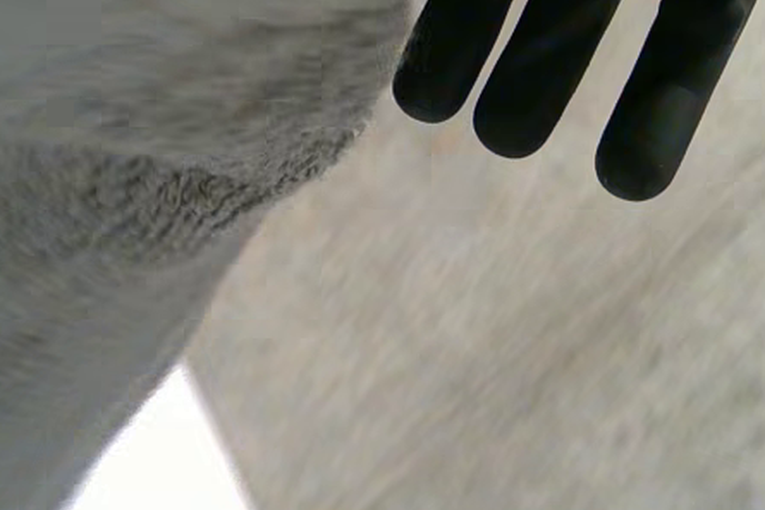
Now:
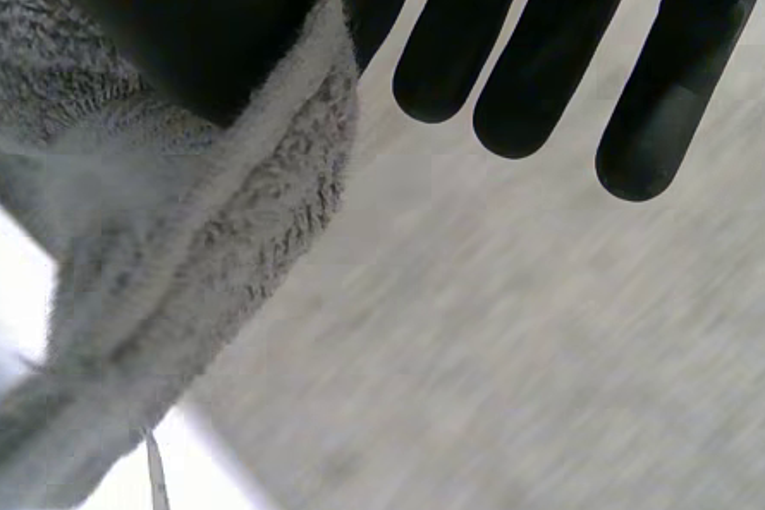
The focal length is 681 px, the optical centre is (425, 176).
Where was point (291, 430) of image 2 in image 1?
out of view
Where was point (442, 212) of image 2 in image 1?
[571, 498]
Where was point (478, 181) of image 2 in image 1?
[608, 473]
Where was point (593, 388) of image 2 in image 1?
out of view
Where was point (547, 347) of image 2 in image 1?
out of view
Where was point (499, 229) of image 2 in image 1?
out of view
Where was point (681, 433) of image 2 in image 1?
out of view
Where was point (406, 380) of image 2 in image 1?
out of view
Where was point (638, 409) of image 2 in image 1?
out of view
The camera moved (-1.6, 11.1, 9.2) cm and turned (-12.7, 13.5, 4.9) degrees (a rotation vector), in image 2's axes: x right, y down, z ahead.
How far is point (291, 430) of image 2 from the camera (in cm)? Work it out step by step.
Same point in image 1: out of view, so can't triangulate
Depth by eye ≈ 57.1 cm
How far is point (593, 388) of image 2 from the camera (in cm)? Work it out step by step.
Same point in image 1: out of view, so can't triangulate
Depth by eye ≈ 53.4 cm
